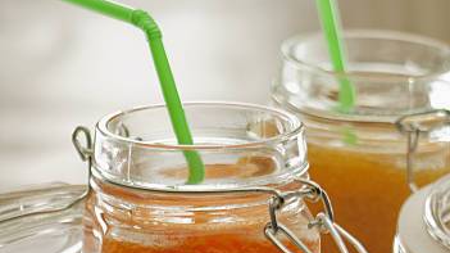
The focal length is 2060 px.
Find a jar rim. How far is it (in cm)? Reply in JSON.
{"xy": [216, 143], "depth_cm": 72.8}
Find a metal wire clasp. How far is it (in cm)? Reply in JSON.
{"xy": [323, 227], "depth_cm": 71.2}
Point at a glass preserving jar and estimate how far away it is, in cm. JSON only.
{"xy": [383, 159], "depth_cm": 79.8}
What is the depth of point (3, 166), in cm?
99.0
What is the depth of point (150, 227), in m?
0.687
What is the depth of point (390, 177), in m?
0.797
